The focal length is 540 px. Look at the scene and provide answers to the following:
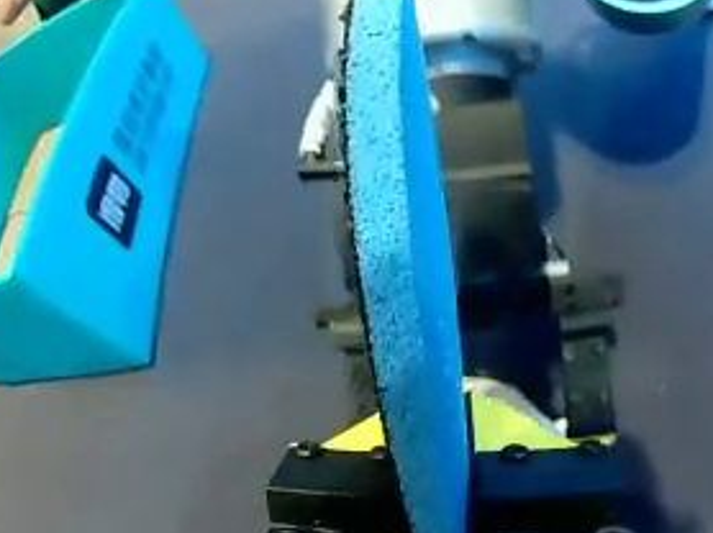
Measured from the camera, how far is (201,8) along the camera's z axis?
26.53 inches

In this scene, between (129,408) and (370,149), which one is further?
(129,408)

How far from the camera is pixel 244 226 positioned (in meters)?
0.427

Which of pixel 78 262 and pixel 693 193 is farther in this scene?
pixel 78 262

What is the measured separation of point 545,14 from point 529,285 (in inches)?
13.33

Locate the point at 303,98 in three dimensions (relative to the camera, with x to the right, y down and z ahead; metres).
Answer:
(-0.051, -0.152, 0.482)

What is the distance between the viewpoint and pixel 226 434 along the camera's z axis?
1.125ft

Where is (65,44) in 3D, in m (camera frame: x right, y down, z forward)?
(-0.359, -0.242, 0.541)

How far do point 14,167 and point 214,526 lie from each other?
1.760 feet

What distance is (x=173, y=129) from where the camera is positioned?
48.5 centimetres

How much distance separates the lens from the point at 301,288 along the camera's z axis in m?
0.378

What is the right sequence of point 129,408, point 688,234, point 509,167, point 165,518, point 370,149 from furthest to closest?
point 129,408 → point 165,518 → point 688,234 → point 509,167 → point 370,149

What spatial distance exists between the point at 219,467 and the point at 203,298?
13.1 cm

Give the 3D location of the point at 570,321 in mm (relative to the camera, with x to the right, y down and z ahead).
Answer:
(86, 24, 208)

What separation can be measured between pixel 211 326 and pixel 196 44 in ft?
1.098

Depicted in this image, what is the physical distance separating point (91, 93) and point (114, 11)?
0.208 m

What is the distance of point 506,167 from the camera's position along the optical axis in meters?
0.194

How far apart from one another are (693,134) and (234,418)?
14.54 inches

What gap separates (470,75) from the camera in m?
0.199

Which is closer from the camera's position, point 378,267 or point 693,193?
point 378,267

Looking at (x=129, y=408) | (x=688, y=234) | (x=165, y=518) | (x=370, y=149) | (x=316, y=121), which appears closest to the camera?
(x=370, y=149)

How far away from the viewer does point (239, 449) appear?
0.334 meters

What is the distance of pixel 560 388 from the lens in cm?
27.7
